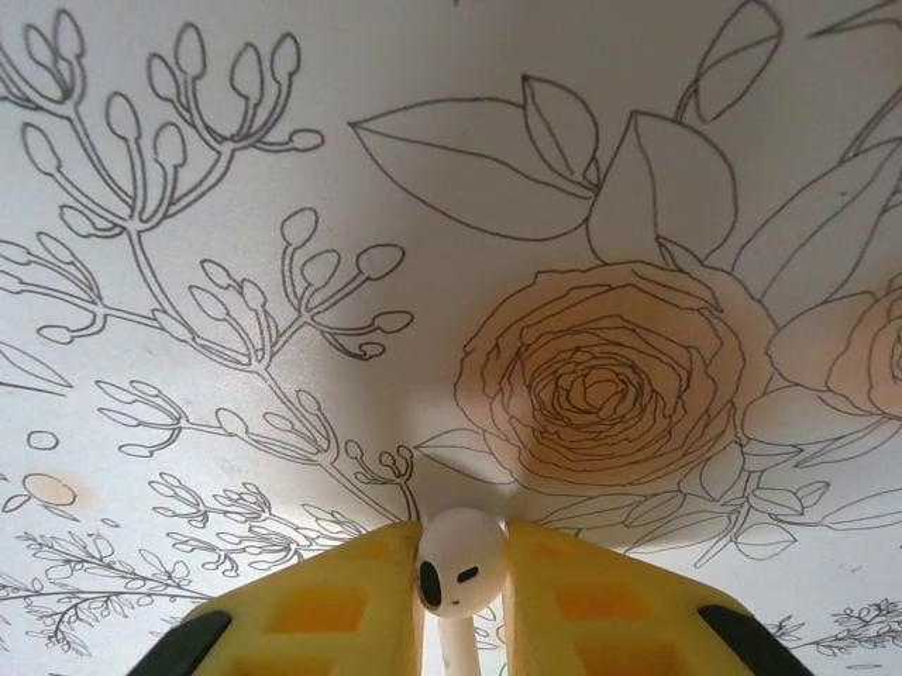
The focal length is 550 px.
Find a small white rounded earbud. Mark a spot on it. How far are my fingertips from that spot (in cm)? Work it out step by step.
Where the fingertips would meet: pixel (462, 547), depth ≈ 9.3 cm
Small white rounded earbud: pixel (461, 556), depth ≈ 8.0 cm
Forward = object depth - fingertip depth = 8.0 - 9.3 = -1.3 cm
Right of the fingertips ≈ 0.0 cm
Down from the fingertips ≈ -0.4 cm
Distance = √(forward² + right² + down²) = √((-1.3)² + 0.0² + (-0.4)²) = 1.4 cm
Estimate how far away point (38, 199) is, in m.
0.064
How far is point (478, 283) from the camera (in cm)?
6.5
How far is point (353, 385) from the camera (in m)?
0.076
